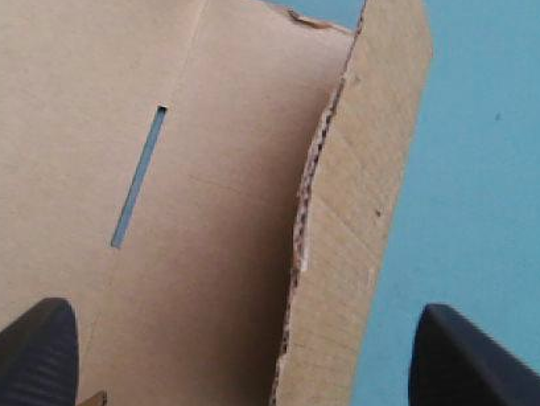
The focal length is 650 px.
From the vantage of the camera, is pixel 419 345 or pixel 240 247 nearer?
pixel 419 345

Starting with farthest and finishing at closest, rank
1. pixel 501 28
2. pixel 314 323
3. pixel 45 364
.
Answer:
pixel 501 28 → pixel 314 323 → pixel 45 364

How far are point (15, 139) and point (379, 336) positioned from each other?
0.537 feet

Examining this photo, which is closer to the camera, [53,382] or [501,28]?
[53,382]

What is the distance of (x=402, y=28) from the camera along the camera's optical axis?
0.227 m

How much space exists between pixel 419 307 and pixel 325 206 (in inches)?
4.00

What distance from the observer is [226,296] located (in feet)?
0.841

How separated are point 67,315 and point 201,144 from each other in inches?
6.28

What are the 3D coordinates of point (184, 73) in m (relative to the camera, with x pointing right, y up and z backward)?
(-0.036, 0.054, -0.269)

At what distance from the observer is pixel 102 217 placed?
252 millimetres

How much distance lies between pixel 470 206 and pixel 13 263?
188mm

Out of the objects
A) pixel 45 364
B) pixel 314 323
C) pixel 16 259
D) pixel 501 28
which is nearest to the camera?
pixel 45 364

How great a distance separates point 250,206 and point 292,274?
0.310 ft

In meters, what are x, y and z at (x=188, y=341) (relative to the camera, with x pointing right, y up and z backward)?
(-0.031, -0.053, -0.250)

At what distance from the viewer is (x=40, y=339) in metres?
0.100

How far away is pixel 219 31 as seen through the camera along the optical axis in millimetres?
276

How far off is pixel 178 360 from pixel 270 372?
3.5 centimetres

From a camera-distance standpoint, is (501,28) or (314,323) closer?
(314,323)

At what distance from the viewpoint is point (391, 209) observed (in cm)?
27.0

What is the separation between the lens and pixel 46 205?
248mm

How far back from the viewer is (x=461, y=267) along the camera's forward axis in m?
0.280

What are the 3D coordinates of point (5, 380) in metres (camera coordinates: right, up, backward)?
(-0.036, -0.024, -0.088)

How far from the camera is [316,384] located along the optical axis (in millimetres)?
205
